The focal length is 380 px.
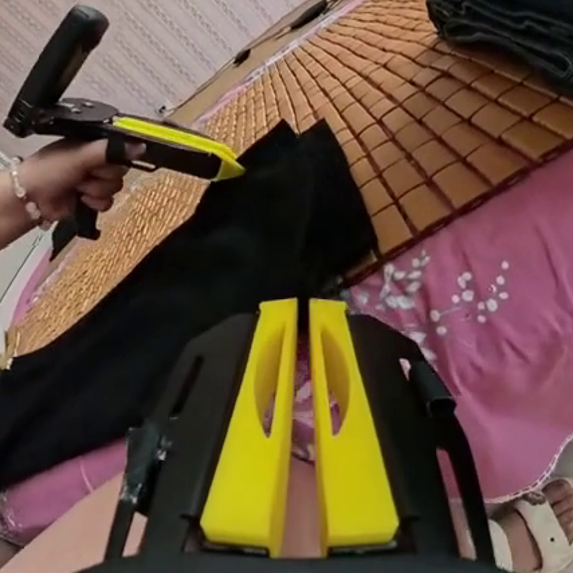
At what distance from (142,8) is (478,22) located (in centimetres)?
192.0

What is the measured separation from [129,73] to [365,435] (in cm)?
216.7

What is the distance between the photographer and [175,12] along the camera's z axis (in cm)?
152.6

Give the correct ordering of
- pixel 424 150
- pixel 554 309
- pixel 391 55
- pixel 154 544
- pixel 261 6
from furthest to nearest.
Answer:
1. pixel 261 6
2. pixel 391 55
3. pixel 424 150
4. pixel 554 309
5. pixel 154 544

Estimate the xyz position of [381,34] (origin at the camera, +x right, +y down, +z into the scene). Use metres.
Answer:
(0.131, -0.359, 0.460)

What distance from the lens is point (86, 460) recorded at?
0.309 meters

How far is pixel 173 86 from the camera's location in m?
1.785

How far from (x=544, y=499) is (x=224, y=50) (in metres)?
2.056

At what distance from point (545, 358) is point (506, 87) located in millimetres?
179

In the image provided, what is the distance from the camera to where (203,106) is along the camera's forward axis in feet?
3.824

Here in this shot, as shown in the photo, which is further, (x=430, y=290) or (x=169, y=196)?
(x=169, y=196)

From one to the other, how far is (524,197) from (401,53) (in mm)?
291

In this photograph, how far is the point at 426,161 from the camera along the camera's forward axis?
223 mm

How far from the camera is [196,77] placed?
5.773ft

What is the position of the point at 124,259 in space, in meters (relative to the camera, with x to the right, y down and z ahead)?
(-0.283, -0.048, 0.626)

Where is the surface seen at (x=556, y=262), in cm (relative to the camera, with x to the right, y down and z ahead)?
(12.7, -1.3, 15.1)

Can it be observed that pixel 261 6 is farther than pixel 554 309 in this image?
Yes

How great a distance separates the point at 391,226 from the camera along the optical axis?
8.25 inches

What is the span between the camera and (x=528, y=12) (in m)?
0.152

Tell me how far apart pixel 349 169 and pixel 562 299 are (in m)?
0.176

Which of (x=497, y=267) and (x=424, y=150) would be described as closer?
(x=497, y=267)

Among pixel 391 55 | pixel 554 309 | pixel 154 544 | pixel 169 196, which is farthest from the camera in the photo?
pixel 169 196

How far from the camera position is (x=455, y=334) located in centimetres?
17.0
